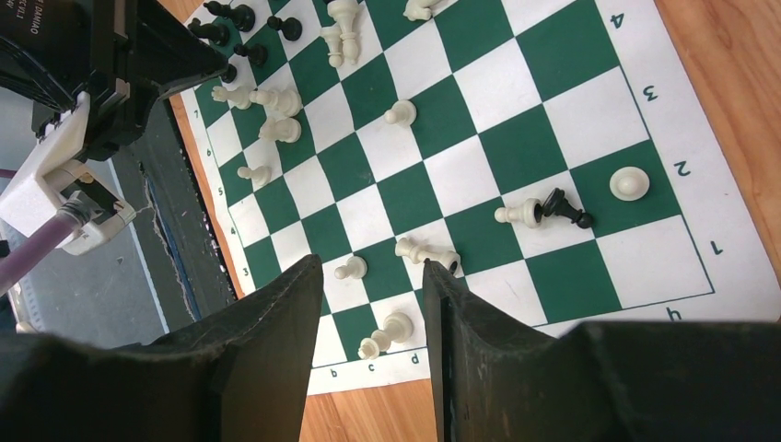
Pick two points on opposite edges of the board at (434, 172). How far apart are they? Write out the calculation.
Real span ≈ 34.0 cm
Endpoints: (216, 209), (709, 127)
Apparent span = √((709 − 216)² + (209 − 127)²) = 500 px
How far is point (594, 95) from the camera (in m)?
0.190
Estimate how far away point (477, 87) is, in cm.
21.9
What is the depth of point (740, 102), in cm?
16.4
